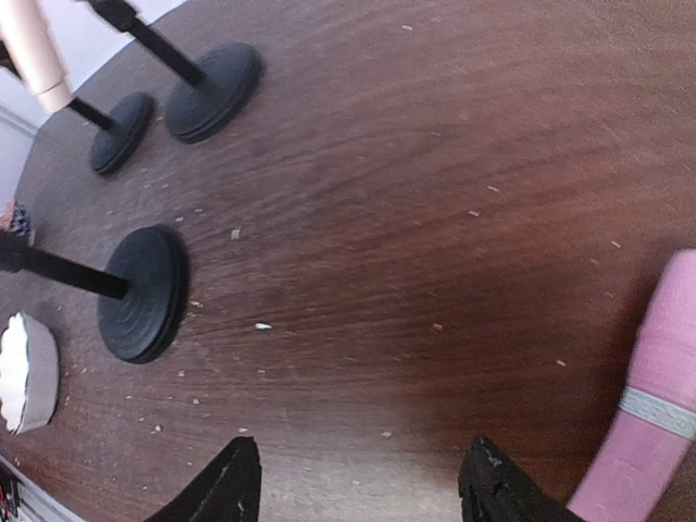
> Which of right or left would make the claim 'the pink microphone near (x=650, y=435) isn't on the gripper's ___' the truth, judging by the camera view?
Left
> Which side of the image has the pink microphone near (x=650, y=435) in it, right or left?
Right
